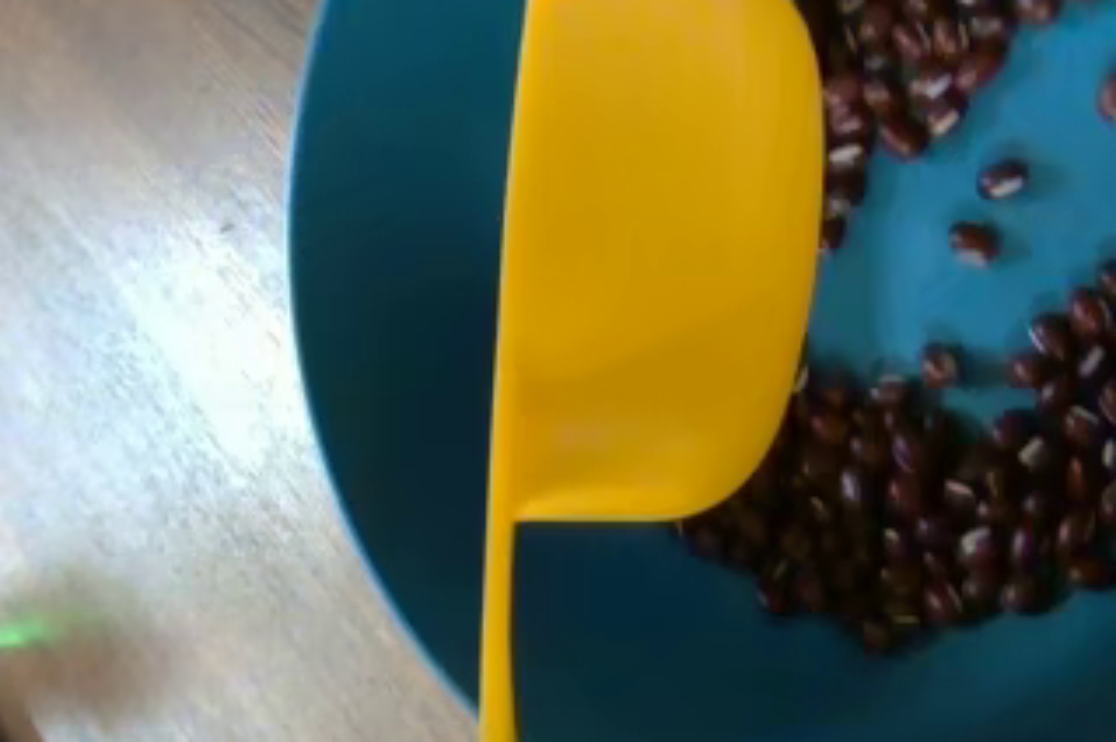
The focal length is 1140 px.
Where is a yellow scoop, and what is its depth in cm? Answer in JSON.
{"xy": [662, 180], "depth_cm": 10.5}
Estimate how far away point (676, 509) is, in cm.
11.8
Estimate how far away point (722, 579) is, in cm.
21.1
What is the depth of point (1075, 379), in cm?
17.5
